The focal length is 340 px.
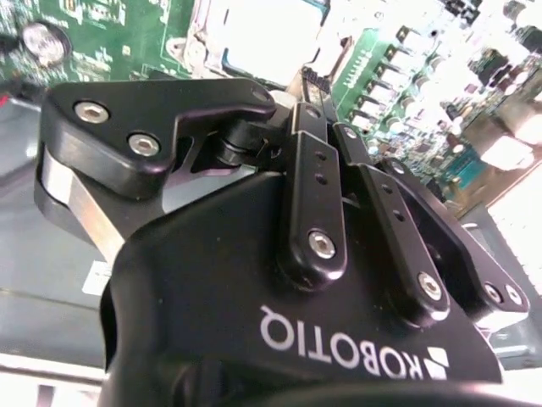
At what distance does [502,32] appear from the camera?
164mm

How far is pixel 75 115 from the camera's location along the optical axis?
8.0 cm

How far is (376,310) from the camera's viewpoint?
7.8cm

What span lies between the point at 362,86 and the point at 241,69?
6.5 cm

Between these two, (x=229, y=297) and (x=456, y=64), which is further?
(x=456, y=64)

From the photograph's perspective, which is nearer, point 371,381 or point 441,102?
point 371,381

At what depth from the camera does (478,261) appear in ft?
0.349

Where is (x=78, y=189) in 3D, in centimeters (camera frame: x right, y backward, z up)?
(-4.9, -8.4, 0.3)

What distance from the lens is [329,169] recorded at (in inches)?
4.11

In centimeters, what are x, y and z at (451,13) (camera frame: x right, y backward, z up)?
(8.7, -15.9, 8.9)

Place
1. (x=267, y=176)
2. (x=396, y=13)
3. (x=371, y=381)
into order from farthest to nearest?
1. (x=396, y=13)
2. (x=267, y=176)
3. (x=371, y=381)

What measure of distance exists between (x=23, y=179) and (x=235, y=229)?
17.1 cm

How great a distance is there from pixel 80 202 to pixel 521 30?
0.680 feet

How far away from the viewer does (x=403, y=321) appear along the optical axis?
3.11 inches

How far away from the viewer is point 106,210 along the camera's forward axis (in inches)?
3.16

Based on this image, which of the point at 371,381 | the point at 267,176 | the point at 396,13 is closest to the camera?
the point at 371,381

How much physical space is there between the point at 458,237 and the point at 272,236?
69 mm

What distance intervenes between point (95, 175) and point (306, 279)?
57 millimetres

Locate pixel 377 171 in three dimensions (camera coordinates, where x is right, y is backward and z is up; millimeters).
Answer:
(37, -117, 10)

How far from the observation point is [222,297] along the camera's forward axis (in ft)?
0.211

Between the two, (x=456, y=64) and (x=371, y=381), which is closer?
(x=371, y=381)

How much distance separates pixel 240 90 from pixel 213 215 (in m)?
0.063

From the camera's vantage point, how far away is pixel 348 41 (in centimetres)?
16.6
